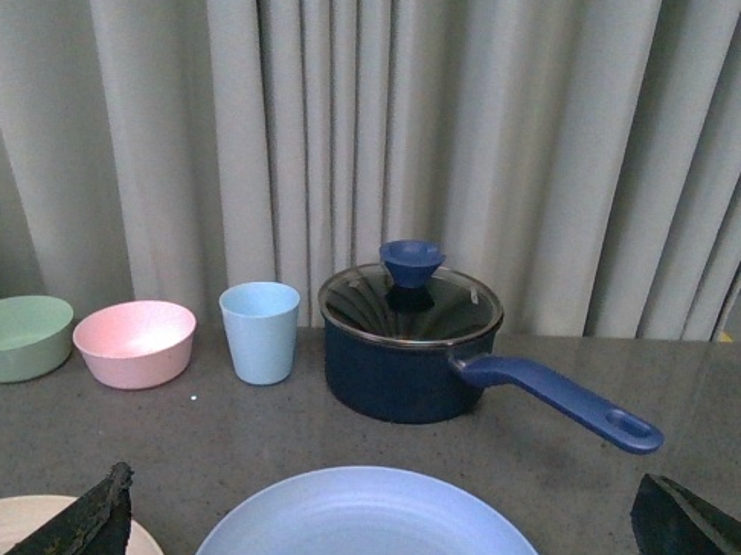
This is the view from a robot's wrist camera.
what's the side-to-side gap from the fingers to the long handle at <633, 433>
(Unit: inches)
right 7.1 inches

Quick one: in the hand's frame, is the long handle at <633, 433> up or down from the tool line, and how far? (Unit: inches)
down 6.2 inches

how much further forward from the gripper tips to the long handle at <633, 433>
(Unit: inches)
8.8 inches

